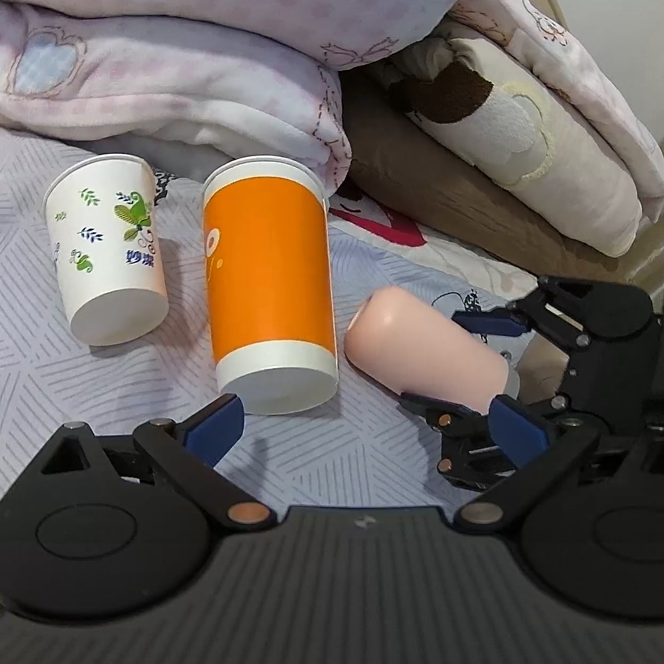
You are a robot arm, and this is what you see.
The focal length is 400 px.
Does the taller orange cup at pixel (x=269, y=286) measure more than 12cm in width? (yes/no) No
Which way across the photo must the pink cup at pixel (x=425, y=344) be dragged so that it reaches the taller orange cup at pixel (x=269, y=286)? Answer right or left. Left
